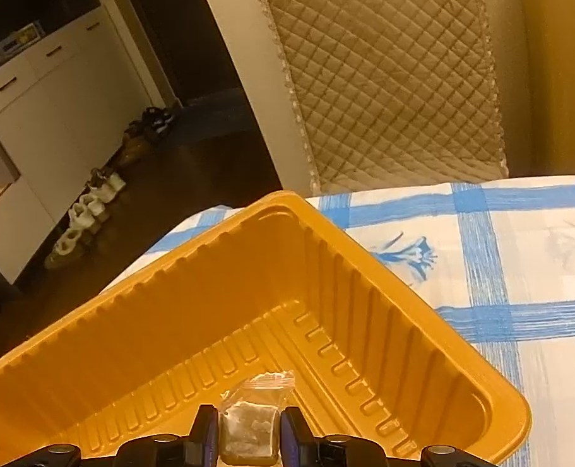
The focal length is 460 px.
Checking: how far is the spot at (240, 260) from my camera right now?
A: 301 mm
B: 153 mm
A: 301 mm
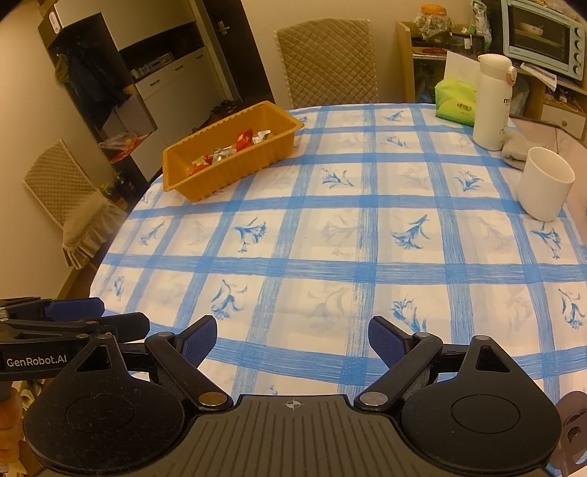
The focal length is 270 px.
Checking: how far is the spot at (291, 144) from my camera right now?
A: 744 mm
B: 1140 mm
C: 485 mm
C: 485 mm
